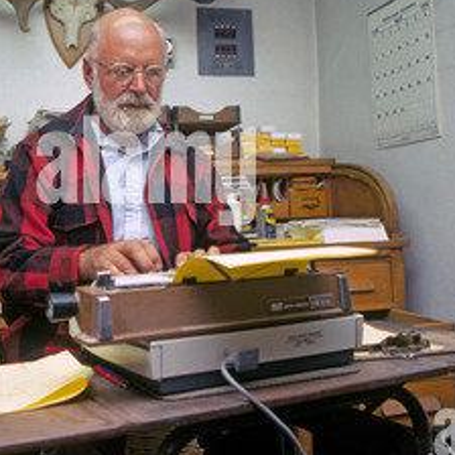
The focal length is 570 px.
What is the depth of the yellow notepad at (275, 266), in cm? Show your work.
Edges: (174, 272), (375, 254)
Physical span ≈ 26.8 cm
Span in the image = √((375 − 174)² + (272 − 254)²) = 202 px
Depth = focal length × physical span / span in the image = 570 × 26.8 / 202 = 75.6 cm
